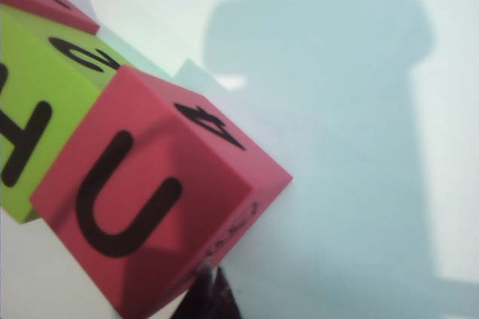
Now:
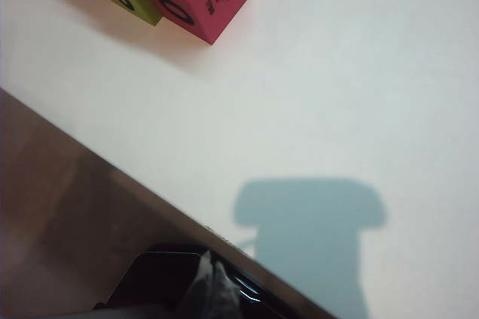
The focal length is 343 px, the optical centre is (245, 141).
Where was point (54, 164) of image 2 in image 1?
hidden
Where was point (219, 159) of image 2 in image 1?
out of view
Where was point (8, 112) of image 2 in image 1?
out of view
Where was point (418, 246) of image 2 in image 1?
out of view
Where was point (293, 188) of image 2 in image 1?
out of view
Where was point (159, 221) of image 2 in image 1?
hidden
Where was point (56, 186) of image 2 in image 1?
hidden
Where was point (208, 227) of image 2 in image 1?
out of view
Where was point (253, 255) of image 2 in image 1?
out of view
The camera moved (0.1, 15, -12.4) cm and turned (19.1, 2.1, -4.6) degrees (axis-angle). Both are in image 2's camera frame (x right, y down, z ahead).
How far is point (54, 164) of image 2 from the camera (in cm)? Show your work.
Match in image 1: hidden, so can't triangulate
Estimated depth: about 116.0 cm
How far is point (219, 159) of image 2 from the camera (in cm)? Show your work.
Match in image 1: out of view, so can't triangulate
Estimated depth: about 22.3 cm
